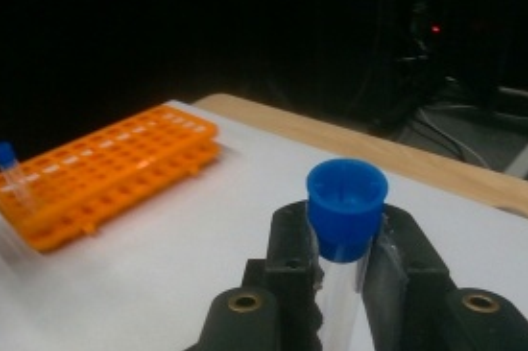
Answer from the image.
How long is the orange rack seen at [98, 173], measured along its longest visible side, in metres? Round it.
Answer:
approx. 0.23 m
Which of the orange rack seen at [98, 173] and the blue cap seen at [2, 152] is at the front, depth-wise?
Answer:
the blue cap
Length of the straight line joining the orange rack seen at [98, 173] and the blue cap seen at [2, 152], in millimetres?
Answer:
approx. 97 mm
